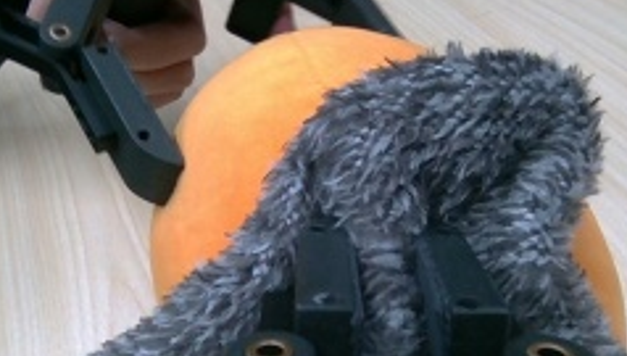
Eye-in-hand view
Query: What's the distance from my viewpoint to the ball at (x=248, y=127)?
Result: Approx. 124 millimeters
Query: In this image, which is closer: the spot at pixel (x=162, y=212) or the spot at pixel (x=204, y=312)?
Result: The spot at pixel (x=204, y=312)
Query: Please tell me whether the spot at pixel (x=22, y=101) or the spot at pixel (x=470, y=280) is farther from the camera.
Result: The spot at pixel (x=22, y=101)
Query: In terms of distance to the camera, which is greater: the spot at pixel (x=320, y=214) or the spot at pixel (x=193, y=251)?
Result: The spot at pixel (x=193, y=251)
